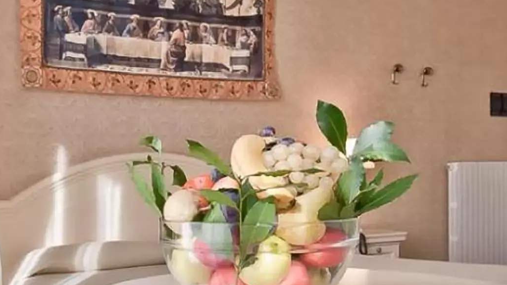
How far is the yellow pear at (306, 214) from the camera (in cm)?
123.2
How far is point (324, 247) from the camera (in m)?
1.270
